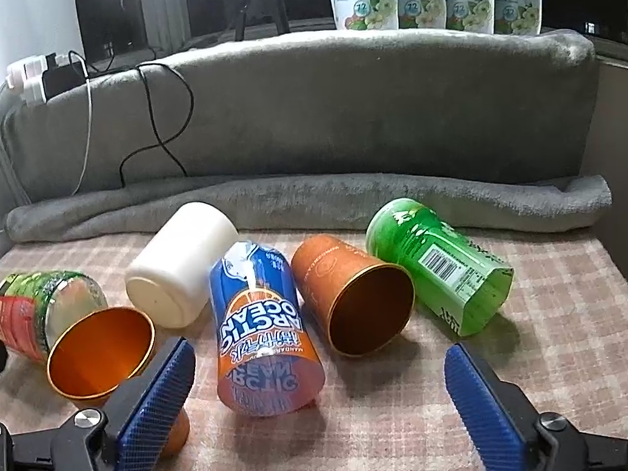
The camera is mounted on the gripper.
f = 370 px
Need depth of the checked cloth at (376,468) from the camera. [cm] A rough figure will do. 19 cm
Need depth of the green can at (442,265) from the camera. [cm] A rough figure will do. 25 cm
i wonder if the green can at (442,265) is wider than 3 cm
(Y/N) Y
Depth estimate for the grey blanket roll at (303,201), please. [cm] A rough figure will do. 39 cm
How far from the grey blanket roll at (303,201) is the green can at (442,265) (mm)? 181 mm
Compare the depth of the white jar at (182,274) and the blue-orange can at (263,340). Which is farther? The white jar
